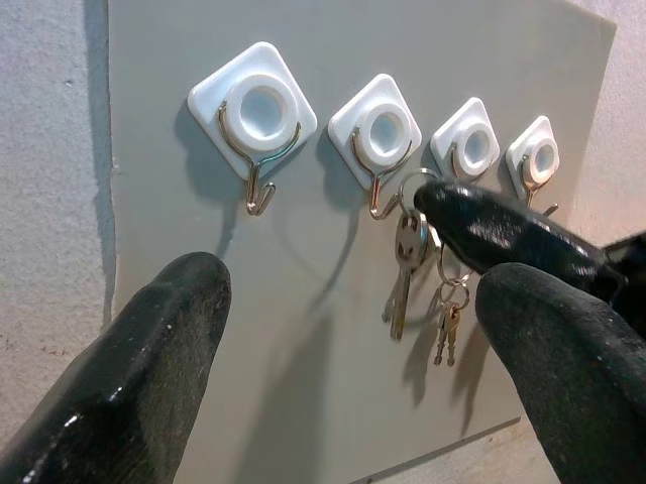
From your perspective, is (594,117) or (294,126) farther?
(594,117)

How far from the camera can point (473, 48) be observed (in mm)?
222

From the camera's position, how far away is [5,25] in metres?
0.133

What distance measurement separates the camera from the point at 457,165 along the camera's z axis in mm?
226

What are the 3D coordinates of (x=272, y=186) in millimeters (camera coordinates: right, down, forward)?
(-24, -24, 180)

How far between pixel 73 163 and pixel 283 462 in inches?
7.05

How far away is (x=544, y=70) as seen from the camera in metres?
0.255

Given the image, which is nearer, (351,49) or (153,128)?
(153,128)

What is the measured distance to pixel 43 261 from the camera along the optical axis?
0.500 feet

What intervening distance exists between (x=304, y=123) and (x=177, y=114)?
0.053 meters

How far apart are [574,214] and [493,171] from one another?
4.43 inches

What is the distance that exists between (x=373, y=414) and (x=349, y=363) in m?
0.044

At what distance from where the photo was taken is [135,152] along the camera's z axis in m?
0.156

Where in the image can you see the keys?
(404, 272)

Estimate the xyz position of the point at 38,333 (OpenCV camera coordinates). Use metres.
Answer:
(-0.112, 0.036, 0.158)

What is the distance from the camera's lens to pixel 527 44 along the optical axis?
0.242 metres

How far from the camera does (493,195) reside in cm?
16.4

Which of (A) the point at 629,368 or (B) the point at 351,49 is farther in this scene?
(B) the point at 351,49
